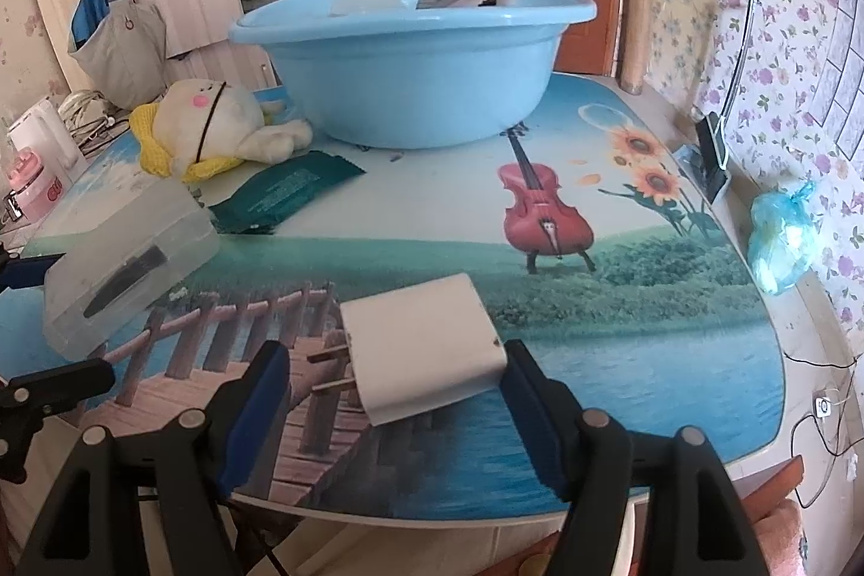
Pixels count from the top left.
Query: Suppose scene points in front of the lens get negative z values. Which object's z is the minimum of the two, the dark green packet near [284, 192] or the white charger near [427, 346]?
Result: the dark green packet
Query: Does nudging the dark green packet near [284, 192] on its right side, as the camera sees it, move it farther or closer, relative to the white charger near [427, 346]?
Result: farther
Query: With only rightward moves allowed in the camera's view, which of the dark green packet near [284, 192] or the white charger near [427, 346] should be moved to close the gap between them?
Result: the dark green packet
